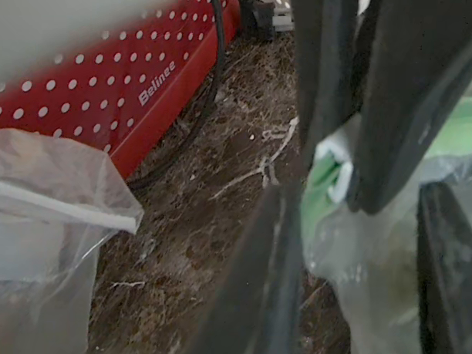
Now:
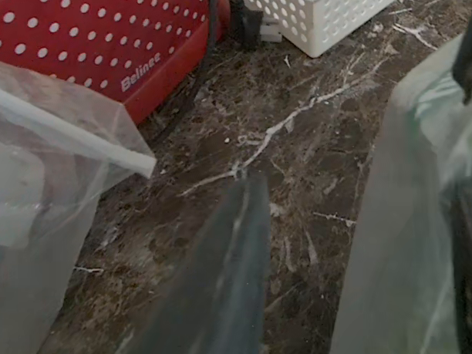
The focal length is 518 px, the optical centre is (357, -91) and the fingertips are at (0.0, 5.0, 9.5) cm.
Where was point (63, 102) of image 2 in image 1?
[44, 164]
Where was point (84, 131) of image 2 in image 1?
[59, 201]
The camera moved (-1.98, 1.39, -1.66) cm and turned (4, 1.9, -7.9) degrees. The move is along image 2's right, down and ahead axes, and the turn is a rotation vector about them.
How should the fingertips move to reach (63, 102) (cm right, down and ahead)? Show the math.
Same point in image 1: (44, 164)
Lens distortion: small
Without the rotation = (44, 164) rotated by (-4, -1.9, 7.9) degrees = (-29, 167)
Disparity in x = -29 - 63 = -92 px
Pixels from centre = -29 - 357 = -386 px
Depth = (focal length · move right - pixels from centre · move ahead) / disparity = (518 · (-1.98) - (-386) · (-1.66)) / (-92) = (-1025.64 - 640.76) / (-92) = -1666.4 / (-92) = 18.1 cm
Right of the camera ≈ -10.2 cm
Down from the camera ≈ 6.4 cm
Offset = (right, down, depth) - fingertips = (-10.2, 6.4, 18.1) - (0.0, 5.0, 9.5) = (-10.2, 1.4, 8.6) cm
Between the fingers? no
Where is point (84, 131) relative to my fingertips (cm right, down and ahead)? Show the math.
Same point in image 1: (59, 201)
Lens distortion: small
Without the rotation = (59, 201) rotated by (-4, -1.9, 7.9) degrees = (-20, 209)
Disparity in x = -20 - 84 = -104 px
Pixels from centre = -20 - 357 = -377 px
Depth = (focal length · move right - pixels from centre · move ahead) / disparity = (518 · (-1.98) - (-377) · (-1.66)) / (-104) = (-1025.64 - 625.82) / (-104) = -1651.46 / (-104) = 15.9 cm
Right of the camera ≈ -8.3 cm
Down from the camera ≈ 6.4 cm
Offset = (right, down, depth) - fingertips = (-8.3, 6.4, 15.9) - (0.0, 5.0, 9.5) = (-8.3, 1.4, 6.4) cm
Between the fingers? no
